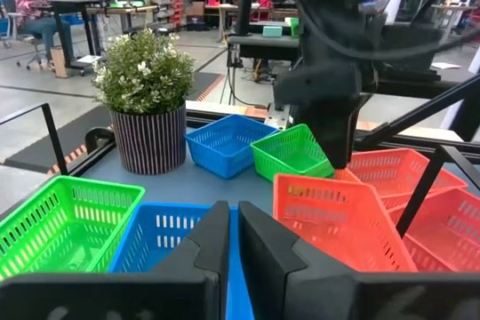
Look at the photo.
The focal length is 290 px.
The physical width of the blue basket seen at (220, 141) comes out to 0.17 m.
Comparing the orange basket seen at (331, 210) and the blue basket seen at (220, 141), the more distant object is the blue basket.
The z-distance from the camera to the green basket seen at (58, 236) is 0.34 m.
